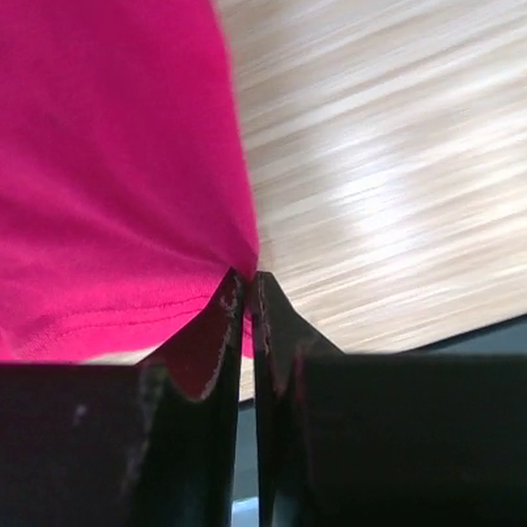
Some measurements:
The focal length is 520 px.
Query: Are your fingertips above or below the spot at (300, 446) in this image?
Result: Above
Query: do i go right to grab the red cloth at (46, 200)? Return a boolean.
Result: False
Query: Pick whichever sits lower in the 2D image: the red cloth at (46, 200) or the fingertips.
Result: The fingertips
